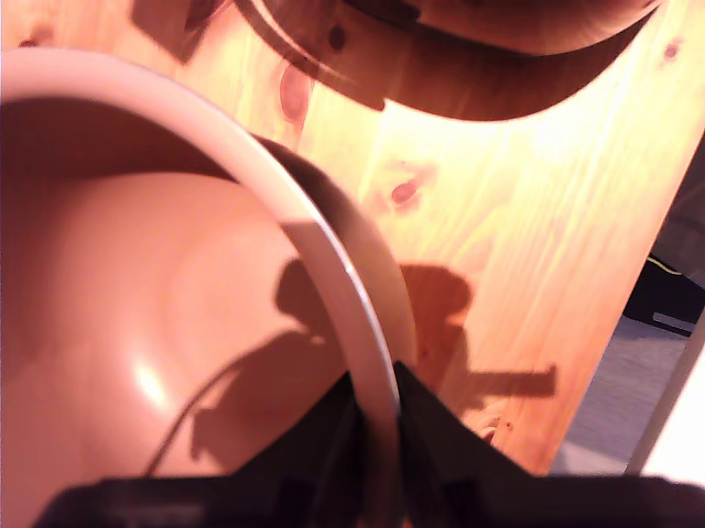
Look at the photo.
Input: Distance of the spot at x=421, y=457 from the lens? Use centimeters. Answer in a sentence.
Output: From the lens, the spot at x=421, y=457 is about 8.8 centimeters away.
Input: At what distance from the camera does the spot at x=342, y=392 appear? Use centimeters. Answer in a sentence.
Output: The spot at x=342, y=392 appears at a camera distance of 11.2 centimeters.
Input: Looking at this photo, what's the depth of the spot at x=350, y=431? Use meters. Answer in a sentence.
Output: Looking through the camera, the spot at x=350, y=431 is about 0.098 meters away.
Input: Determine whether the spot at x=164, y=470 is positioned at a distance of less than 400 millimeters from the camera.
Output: yep
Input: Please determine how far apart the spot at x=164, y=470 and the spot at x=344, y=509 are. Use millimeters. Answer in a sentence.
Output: The 3D distance between the spot at x=164, y=470 and the spot at x=344, y=509 comes to 107 millimeters.
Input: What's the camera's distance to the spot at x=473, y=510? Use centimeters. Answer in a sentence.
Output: The range from the camera to the spot at x=473, y=510 is 5.7 centimeters.
